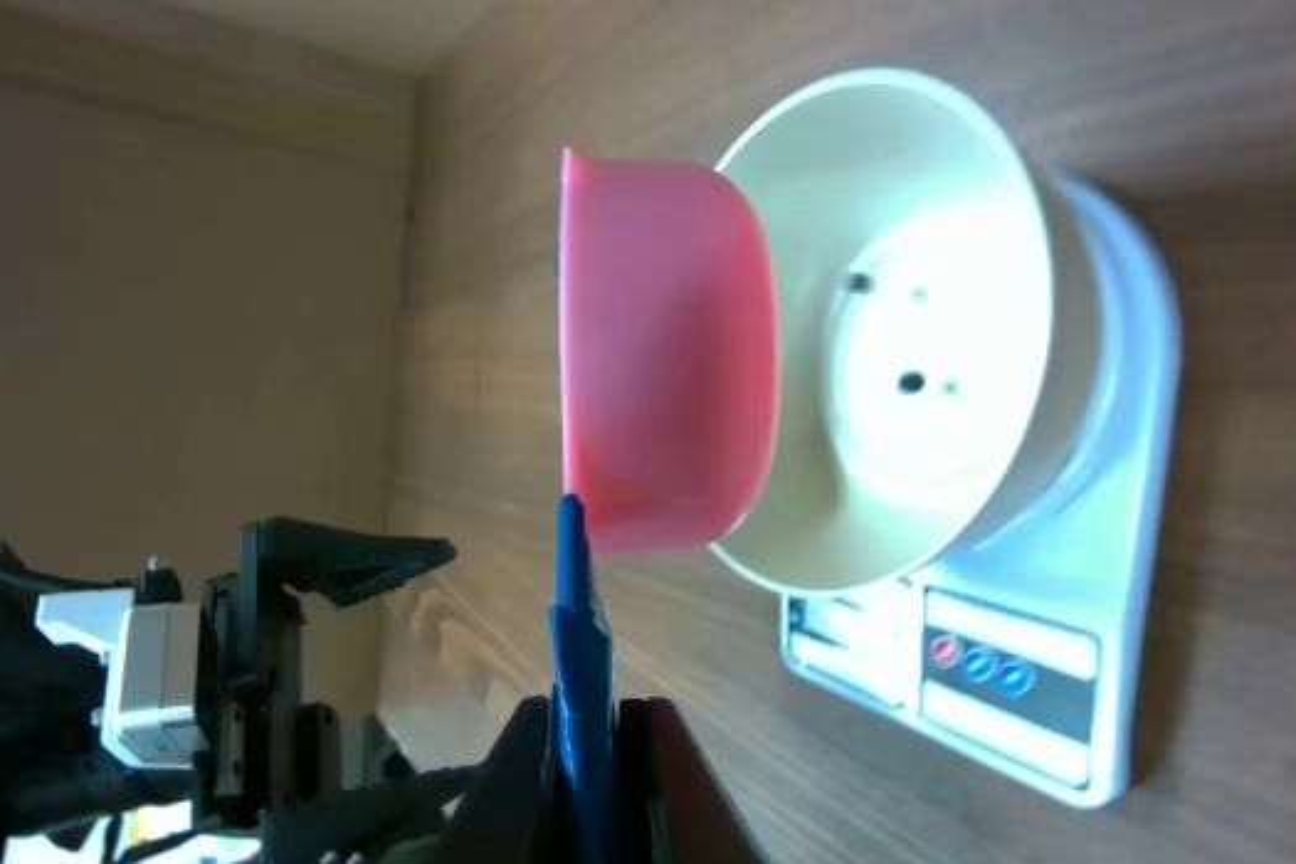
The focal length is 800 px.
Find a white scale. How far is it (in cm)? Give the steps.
Pixel: (983, 650)
Edge pixels: (933, 736), (1161, 262)
Apparent size = sqrt((1161 - 933)**2 + (736 - 262)**2) = 526 px
Physical size ~ 18.9 cm
Depth = focal length * physical size / apparent size = 800 * 18.9 / 526 = 28.7 cm
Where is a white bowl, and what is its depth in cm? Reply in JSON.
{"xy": [939, 299], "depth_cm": 28.5}
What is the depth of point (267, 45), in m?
0.859
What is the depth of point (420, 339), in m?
0.911
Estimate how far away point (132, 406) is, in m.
0.838
